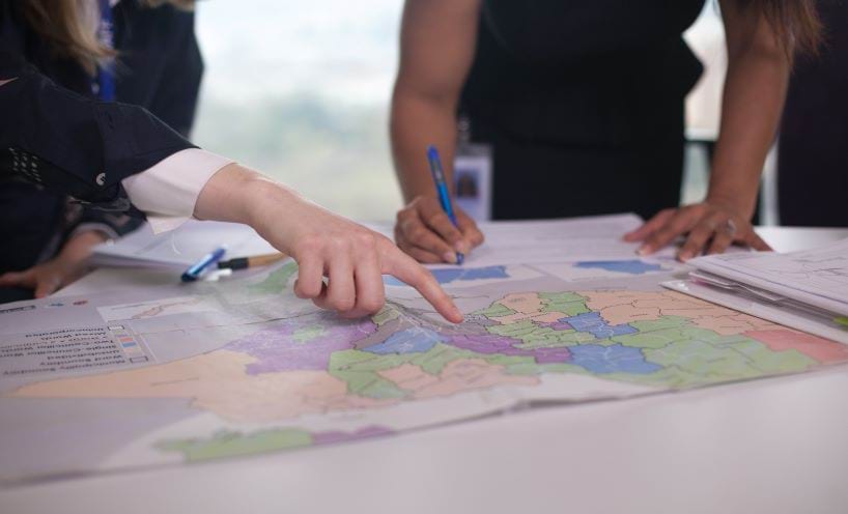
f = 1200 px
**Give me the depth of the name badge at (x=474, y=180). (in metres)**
1.687 m

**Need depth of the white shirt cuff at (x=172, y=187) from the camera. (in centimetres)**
96.0 cm

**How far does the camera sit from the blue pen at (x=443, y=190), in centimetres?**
118.1 cm

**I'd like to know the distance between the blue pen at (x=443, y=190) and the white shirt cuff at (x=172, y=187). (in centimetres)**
31.2 cm

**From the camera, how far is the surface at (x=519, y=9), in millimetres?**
1343 mm

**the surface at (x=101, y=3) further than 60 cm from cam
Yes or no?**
yes

